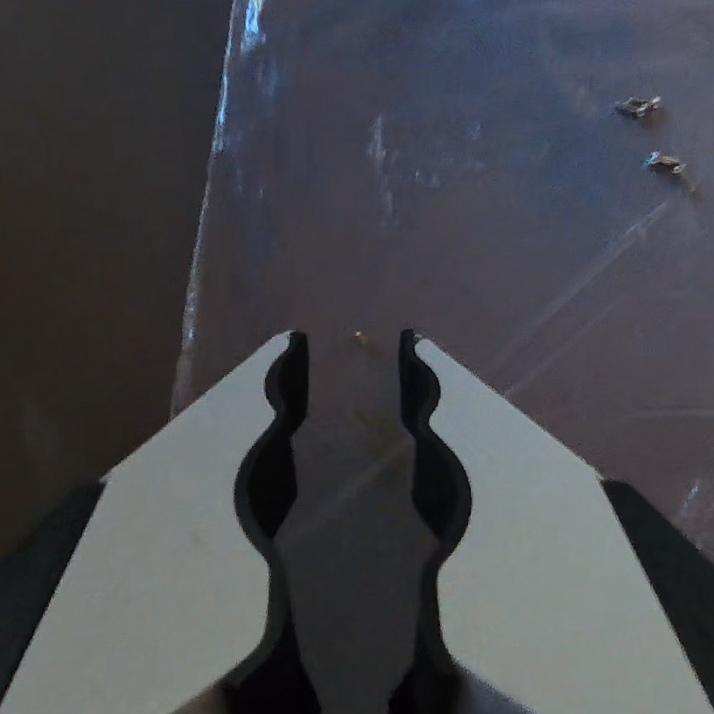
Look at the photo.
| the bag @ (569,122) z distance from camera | 7.0 inches |
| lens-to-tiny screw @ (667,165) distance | 6.9 inches |
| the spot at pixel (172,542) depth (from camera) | 3.3 inches |
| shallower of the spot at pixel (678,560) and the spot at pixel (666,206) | the spot at pixel (678,560) |
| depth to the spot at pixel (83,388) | 6.6 inches |
